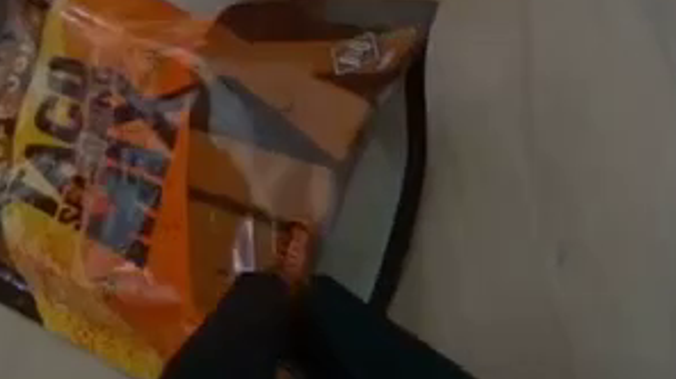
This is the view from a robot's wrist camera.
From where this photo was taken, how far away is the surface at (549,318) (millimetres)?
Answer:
117 mm
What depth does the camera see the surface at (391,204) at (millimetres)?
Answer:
128 mm
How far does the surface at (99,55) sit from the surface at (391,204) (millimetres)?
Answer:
60 mm
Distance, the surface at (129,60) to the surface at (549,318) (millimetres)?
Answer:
82 mm
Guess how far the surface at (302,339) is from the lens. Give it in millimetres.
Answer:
98 mm
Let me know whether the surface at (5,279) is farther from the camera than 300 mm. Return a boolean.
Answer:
false
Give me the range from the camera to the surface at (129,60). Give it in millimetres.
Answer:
130 mm
